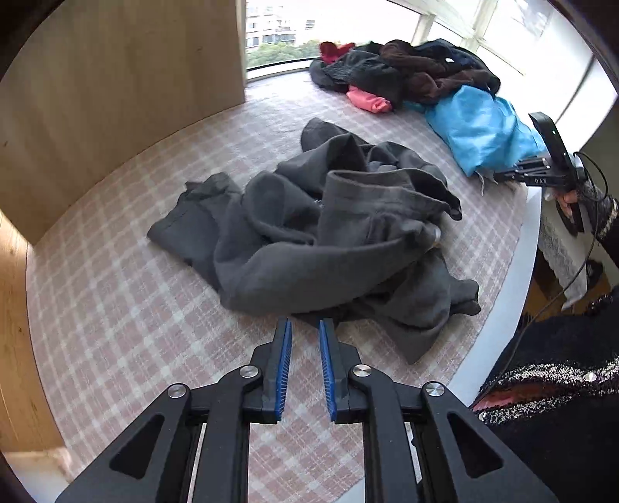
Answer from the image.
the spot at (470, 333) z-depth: 9.9 inches.
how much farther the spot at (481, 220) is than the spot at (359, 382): 10.4 inches.
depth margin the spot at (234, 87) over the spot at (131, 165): 2.4 inches.
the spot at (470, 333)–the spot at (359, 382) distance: 10.8 inches.
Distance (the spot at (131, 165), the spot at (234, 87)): 9.9 inches.
